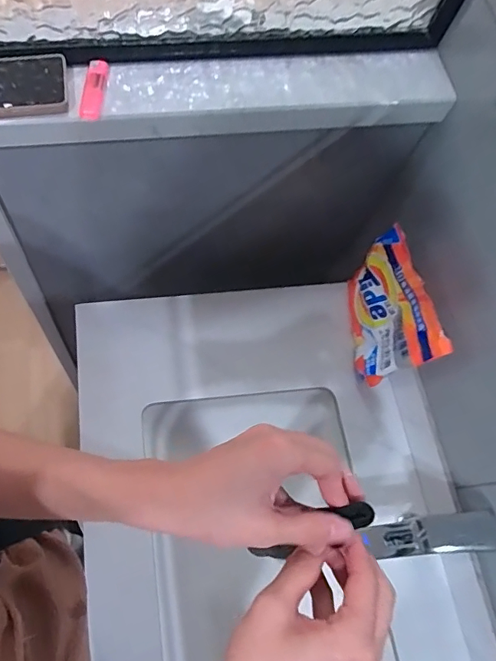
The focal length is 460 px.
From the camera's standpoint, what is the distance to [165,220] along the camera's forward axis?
0.709m

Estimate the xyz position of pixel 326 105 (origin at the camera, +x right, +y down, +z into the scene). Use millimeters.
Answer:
(82, -260, 569)

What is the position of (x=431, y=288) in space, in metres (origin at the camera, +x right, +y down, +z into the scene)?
(0.235, -0.055, 0.676)

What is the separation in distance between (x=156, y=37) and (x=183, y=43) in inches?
1.26

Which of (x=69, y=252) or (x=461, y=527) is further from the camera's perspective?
(x=69, y=252)

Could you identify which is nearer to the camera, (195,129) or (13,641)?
(13,641)

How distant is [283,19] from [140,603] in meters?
0.760

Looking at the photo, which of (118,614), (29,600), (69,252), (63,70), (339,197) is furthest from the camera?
(339,197)

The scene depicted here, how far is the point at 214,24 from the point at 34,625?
655mm

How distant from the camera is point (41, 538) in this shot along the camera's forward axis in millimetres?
448

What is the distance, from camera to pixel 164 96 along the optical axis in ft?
1.875

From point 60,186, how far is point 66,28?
0.175m

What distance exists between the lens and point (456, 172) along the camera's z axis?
639 mm

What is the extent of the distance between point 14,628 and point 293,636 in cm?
23.0

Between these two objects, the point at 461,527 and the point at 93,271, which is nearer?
the point at 461,527

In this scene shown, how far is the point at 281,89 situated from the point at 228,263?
1.290ft

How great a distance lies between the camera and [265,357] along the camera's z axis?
743mm

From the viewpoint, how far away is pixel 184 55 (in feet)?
1.779

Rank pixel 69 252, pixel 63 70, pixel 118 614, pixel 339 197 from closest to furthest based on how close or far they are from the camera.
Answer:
pixel 63 70
pixel 118 614
pixel 69 252
pixel 339 197

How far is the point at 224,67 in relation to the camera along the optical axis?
566mm

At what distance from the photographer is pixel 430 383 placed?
0.662m

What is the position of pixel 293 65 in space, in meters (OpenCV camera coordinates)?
(0.045, -0.314, 0.579)

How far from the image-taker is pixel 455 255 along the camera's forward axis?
0.642 meters
